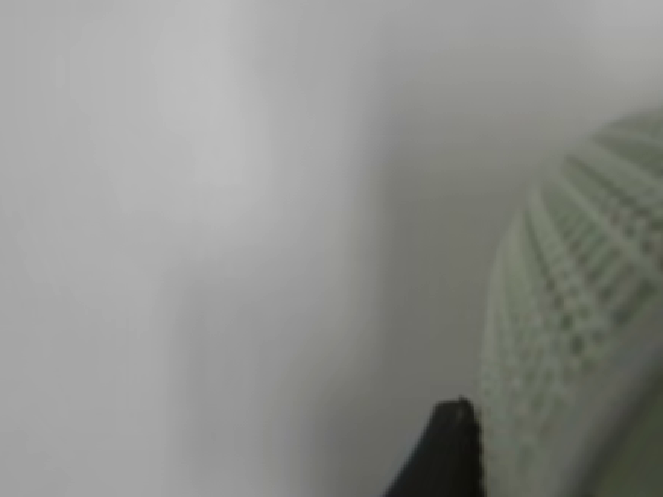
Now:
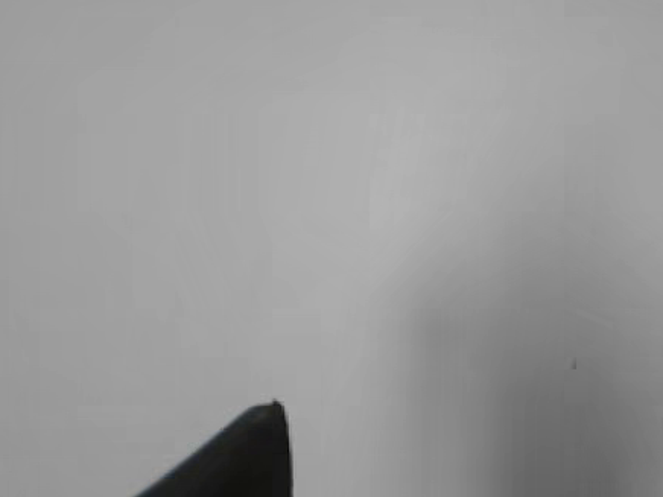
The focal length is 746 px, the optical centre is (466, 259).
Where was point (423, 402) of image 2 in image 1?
out of view
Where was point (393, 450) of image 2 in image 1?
out of view
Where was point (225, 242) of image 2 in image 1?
out of view
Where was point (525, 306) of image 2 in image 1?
out of view
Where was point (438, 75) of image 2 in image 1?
out of view
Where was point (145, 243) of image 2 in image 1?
out of view
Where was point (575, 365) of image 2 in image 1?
out of view
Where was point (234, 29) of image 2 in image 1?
out of view
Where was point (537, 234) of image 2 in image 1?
out of view
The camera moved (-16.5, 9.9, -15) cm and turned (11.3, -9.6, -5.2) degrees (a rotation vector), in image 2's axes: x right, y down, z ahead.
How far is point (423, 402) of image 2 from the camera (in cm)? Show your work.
Same point in image 1: out of view, so can't triangulate
Depth by eye ≈ 34.1 cm
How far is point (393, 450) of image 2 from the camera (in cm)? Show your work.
Same point in image 1: out of view, so can't triangulate
Depth by eye ≈ 34.0 cm
